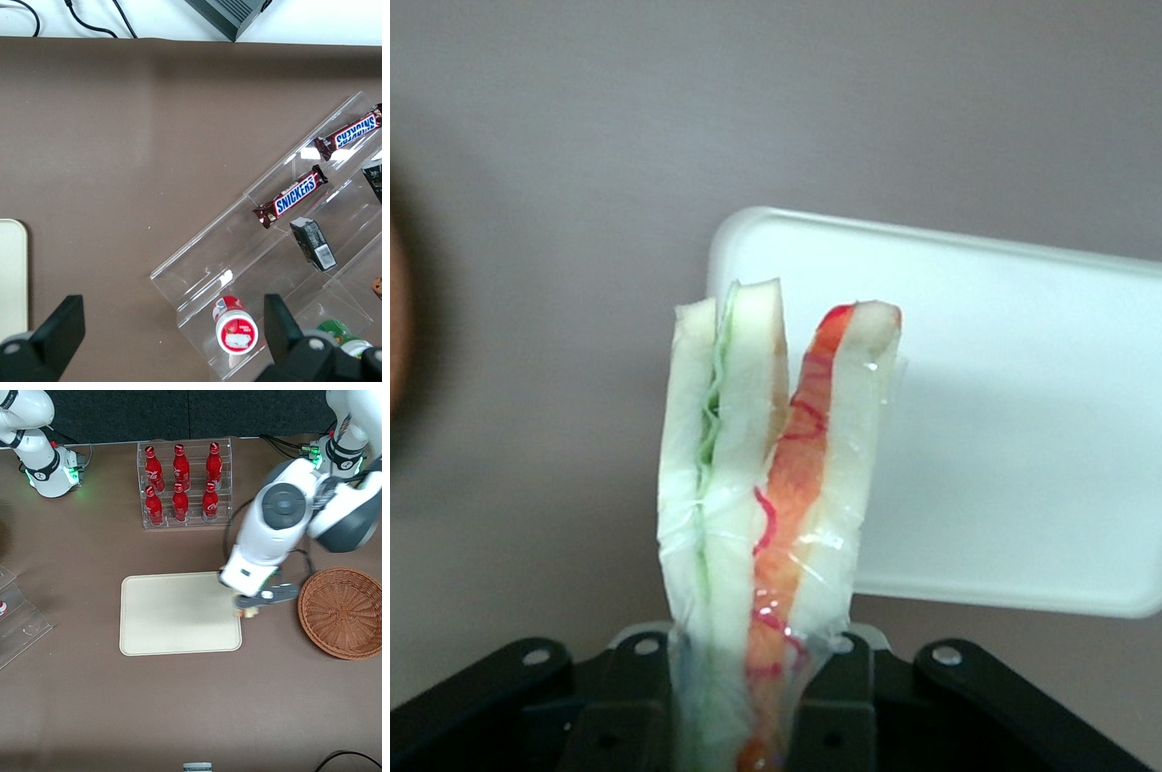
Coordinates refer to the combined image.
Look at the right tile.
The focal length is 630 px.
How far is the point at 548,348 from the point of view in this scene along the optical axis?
42.8 centimetres

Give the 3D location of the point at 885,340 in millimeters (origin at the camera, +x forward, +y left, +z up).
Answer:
(160, -28, 12)

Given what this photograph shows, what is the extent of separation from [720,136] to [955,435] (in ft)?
0.843

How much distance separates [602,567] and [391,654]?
0.174 m

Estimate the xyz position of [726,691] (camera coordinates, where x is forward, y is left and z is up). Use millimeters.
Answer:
(112, 9, -55)

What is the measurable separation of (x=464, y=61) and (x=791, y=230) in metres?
0.221

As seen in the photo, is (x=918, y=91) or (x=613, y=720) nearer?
(x=613, y=720)

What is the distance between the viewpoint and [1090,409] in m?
0.440

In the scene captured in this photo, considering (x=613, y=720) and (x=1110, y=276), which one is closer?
(x=613, y=720)

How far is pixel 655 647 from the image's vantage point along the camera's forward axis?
0.118 m

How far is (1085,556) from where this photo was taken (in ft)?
1.524

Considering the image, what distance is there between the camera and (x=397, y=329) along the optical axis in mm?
366

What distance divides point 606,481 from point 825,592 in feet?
1.162

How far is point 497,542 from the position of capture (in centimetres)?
45.8

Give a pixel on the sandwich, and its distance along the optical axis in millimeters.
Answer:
(765, 515), 127 millimeters

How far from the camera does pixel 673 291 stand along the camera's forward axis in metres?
0.421

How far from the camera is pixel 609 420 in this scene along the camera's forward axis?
44.0cm

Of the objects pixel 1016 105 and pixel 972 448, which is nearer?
pixel 1016 105
